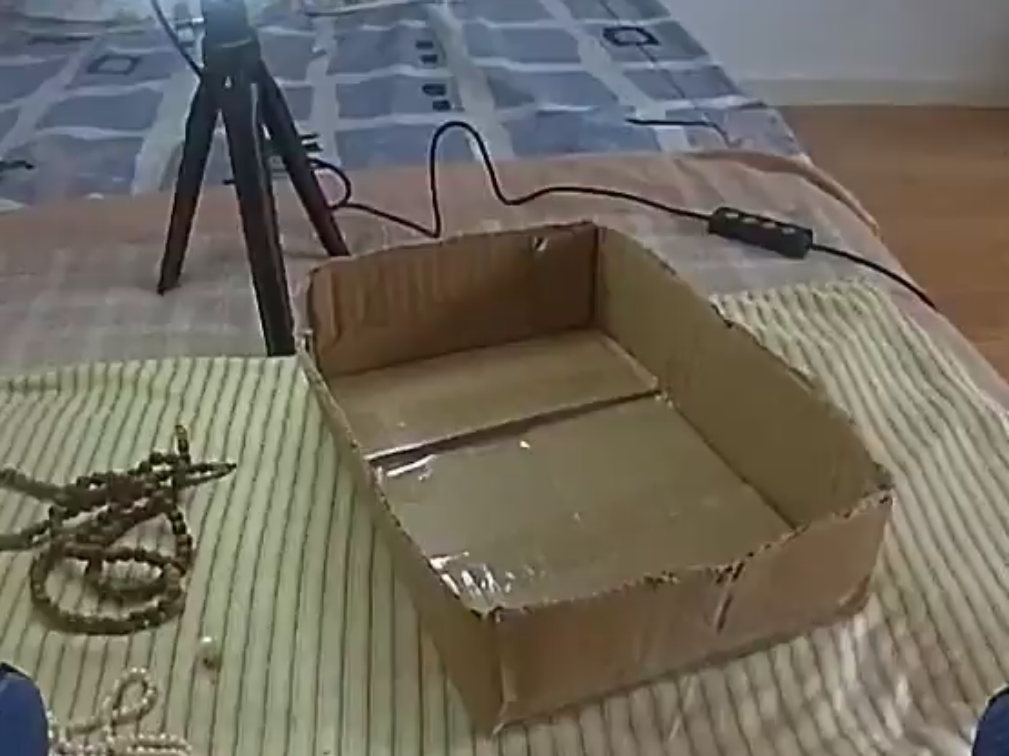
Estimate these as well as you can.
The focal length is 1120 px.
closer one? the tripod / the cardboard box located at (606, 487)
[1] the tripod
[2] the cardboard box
[2] the cardboard box
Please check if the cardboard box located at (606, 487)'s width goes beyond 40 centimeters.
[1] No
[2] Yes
[1] No
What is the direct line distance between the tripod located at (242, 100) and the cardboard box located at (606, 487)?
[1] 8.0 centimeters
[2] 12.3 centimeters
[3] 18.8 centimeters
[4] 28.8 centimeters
[4] 28.8 centimeters
